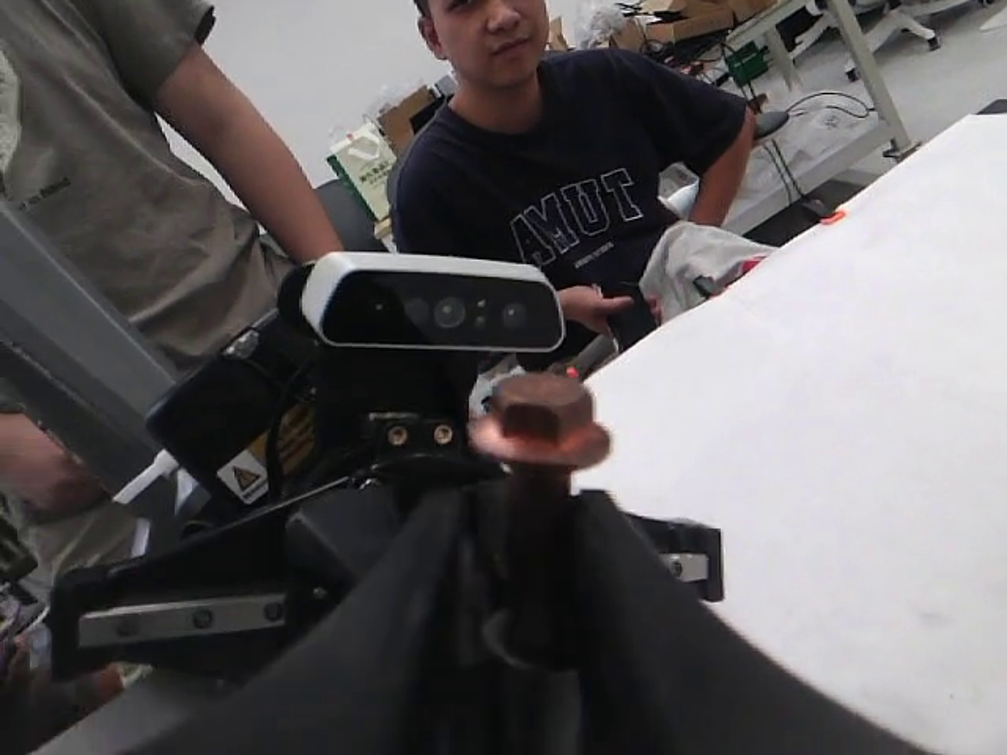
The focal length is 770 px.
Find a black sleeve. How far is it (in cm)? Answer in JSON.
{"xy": [694, 118], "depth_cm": 122.3}
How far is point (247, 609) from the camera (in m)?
0.150
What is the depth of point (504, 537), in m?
0.112
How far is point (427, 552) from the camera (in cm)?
9.7
